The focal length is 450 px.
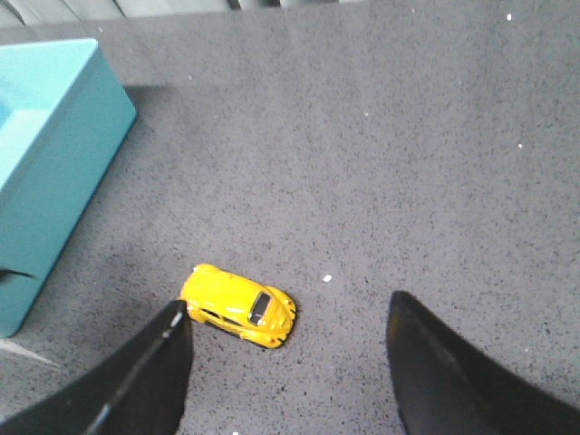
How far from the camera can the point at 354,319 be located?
35.6cm

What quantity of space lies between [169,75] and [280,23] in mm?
165

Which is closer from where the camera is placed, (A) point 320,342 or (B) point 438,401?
(B) point 438,401

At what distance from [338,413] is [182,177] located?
29.1 centimetres

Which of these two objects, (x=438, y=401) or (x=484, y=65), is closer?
(x=438, y=401)

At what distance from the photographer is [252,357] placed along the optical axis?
36.2 cm

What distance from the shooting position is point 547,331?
0.315m

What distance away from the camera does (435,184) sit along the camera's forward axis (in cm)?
40.5

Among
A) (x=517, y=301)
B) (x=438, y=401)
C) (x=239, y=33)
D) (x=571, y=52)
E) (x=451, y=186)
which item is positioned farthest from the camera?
(x=239, y=33)

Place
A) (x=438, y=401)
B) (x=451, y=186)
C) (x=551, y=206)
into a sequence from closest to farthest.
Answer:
(x=438, y=401), (x=551, y=206), (x=451, y=186)

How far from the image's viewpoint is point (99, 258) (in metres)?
0.457

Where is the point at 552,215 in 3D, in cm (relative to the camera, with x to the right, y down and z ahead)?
(21.3, 0.7, 36.1)

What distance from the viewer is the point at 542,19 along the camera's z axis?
1.586 feet

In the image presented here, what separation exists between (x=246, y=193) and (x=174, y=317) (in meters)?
0.360

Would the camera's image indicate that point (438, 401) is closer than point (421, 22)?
Yes

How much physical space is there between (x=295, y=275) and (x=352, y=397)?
0.361 feet

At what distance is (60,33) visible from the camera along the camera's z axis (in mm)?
743

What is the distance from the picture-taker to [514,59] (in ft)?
1.519

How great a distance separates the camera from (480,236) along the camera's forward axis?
1.202 feet

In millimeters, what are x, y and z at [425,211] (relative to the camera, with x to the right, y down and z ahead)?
(121, 4, 392)

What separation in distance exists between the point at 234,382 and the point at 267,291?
76 millimetres

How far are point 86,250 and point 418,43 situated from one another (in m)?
0.429

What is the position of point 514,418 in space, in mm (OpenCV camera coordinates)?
(32, 29, 63)
